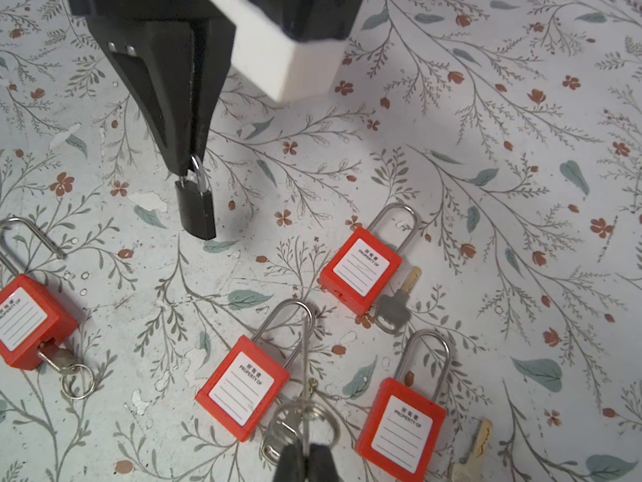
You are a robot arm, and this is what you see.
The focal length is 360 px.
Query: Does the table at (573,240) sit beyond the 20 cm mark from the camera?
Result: Yes.
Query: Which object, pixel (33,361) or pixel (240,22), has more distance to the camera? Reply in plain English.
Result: Pixel (33,361).
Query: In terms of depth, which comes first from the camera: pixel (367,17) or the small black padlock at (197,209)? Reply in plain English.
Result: The closer one is the small black padlock at (197,209).
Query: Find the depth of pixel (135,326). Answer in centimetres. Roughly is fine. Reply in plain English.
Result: Close to 24 cm.
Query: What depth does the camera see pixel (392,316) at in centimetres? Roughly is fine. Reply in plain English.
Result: Pixel (392,316) sits about 25 cm away.
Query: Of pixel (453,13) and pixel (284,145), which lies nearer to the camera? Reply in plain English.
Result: Pixel (284,145) is nearer the lens.
